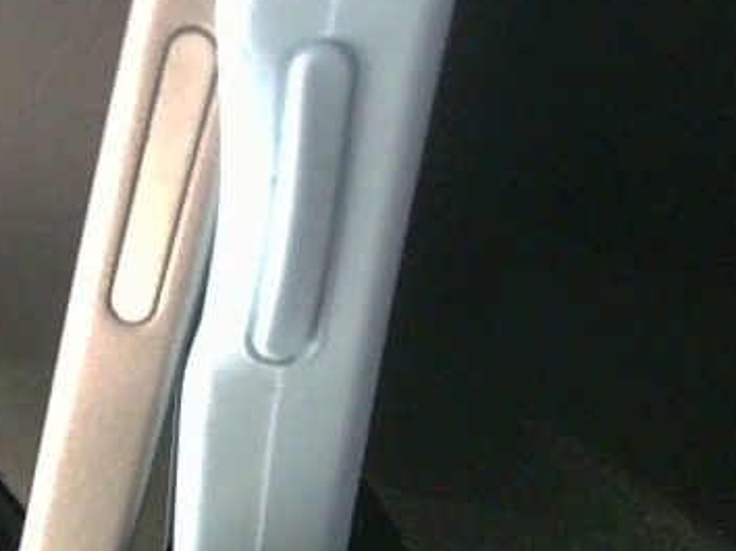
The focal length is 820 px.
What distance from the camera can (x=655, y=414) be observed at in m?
0.106

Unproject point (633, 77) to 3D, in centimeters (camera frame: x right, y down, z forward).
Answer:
(3.1, -2.3, 9.9)

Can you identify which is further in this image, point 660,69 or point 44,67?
point 44,67

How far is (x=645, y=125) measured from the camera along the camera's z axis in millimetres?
99

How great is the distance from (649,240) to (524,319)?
0.067 feet

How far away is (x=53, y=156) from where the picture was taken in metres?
0.182

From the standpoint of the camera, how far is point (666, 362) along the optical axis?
0.104m

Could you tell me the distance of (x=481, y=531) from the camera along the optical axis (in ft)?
0.415

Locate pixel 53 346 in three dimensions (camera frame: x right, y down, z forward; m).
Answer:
(-0.080, 0.018, 0.199)

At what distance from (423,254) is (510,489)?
1.42 inches

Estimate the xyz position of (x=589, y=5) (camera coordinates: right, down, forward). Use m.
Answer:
(0.026, -0.032, 0.100)

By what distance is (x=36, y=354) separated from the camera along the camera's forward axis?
204 mm

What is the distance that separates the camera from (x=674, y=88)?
0.097 metres

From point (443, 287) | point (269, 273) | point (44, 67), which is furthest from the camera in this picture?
point (44, 67)

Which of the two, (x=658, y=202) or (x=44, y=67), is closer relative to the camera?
(x=658, y=202)

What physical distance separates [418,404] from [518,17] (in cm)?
5.9

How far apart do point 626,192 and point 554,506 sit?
1.77 inches

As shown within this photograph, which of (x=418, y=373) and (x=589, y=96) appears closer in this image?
(x=589, y=96)

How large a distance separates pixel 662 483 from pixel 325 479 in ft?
0.225

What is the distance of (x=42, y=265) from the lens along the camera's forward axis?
19.4 centimetres

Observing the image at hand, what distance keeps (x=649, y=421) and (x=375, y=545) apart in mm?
47

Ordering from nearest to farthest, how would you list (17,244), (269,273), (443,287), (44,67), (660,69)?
(269,273) → (660,69) → (443,287) → (44,67) → (17,244)

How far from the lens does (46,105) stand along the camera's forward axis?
0.586ft
